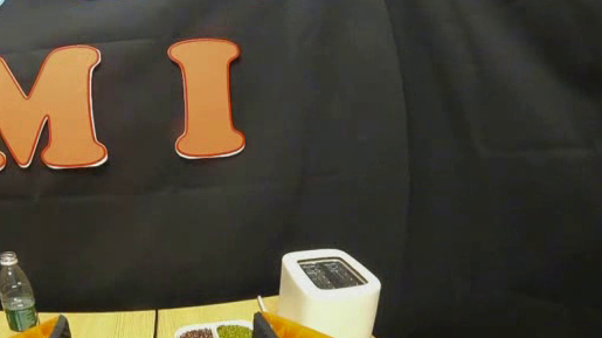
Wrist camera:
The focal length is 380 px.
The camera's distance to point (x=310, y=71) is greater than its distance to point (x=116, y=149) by 16 centimeters.
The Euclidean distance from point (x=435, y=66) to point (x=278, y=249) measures 68 centimeters.
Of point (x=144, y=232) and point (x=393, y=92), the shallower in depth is point (x=144, y=232).
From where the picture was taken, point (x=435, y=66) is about 96 centimeters away.
